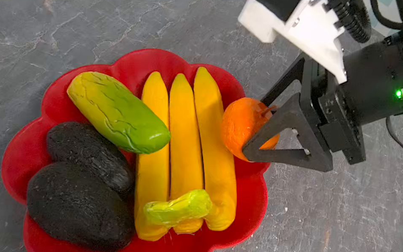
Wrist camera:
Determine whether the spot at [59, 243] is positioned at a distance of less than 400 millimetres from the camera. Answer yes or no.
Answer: Yes
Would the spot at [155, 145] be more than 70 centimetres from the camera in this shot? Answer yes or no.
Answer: No
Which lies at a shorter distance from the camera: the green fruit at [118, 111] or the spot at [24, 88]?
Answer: The green fruit at [118, 111] is in front.
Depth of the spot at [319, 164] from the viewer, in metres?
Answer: It's roughly 0.219 metres from the lens.
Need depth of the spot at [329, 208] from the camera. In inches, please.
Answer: The spot at [329, 208] sits about 13.0 inches away.
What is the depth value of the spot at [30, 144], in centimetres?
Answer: Roughly 31.0 centimetres.
